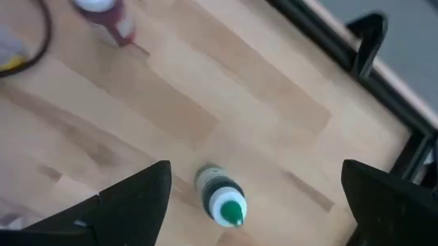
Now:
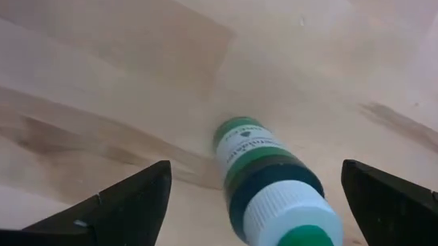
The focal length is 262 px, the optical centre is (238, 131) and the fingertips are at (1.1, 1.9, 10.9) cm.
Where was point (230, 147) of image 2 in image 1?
[205, 176]
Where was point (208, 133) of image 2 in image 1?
[194, 170]
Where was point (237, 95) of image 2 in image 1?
[214, 152]
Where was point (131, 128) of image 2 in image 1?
[152, 159]
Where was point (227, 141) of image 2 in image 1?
[206, 174]
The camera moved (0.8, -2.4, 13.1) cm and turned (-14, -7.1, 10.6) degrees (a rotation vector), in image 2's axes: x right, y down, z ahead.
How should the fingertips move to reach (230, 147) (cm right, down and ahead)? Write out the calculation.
In image 1: (205, 176)
Lens distortion: small
Without the rotation = (205, 176) rotated by (14, 7.1, -10.6) degrees = (241, 114)
Shift in y = 114 - 147 = -33 px
Pixels from centre = 114 - 131 = -17 px
Depth = (focal length * move down - pixels from centre * move ahead) / shift = (262 * (-2.4) - (-17) * 13.1) / (-33) = (-628.8 - (-222.7)) / (-33) = -406.1 / (-33) = 12.3 cm
Right of the camera = (x - centre x) * depth / focal length = (230 - 238) * 12.3 / 262 = -0.4 cm
Down from the camera = (y - centre y) * depth / focal length = (147 - 131) * 12.3 / 262 = 0.8 cm
From the fingertips = (right, down, depth) - fingertips = (-0.4, 0.8, 12.3) - (1.1, 1.9, 10.9) = (-1.5, -1.1, 1.4) cm
Between the fingers? no
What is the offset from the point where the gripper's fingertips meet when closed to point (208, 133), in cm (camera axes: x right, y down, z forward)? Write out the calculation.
In image 1: (194, 170)
Lens distortion: small
Without the rotation = (194, 170) rotated by (14, 7.1, -10.6) degrees = (229, 110)
Shift in y = 110 - 133 = -23 px
Pixels from centre = 110 - 131 = -21 px
Depth = (focal length * move down - pixels from centre * move ahead) / shift = (262 * (-2.4) - (-21) * 13.1) / (-23) = (-628.8 - (-275.1)) / (-23) = -353.7 / (-23) = 15.4 cm
Right of the camera = (x - centre x) * depth / focal length = (208 - 238) * 15.4 / 262 = -1.8 cm
Down from the camera = (y - centre y) * depth / focal length = (133 - 131) * 15.4 / 262 = 0.1 cm
From the fingertips = (right, down, depth) - fingertips = (-1.8, 0.1, 15.4) - (1.1, 1.9, 10.9) = (-2.9, -1.8, 4.5) cm
Between the fingers? no
